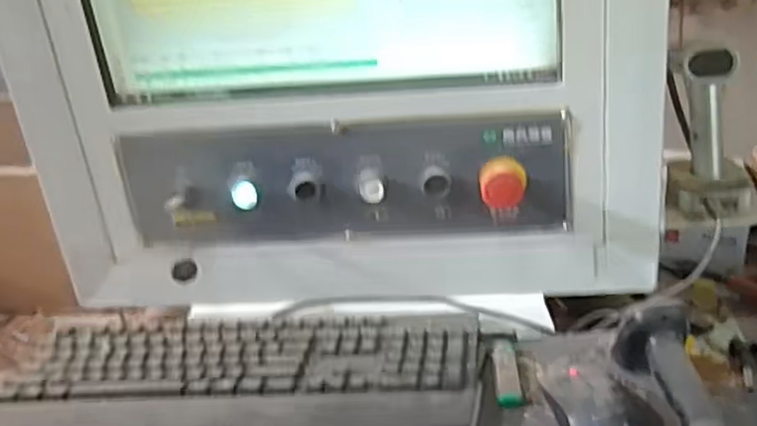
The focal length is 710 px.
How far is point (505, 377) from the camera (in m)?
0.650
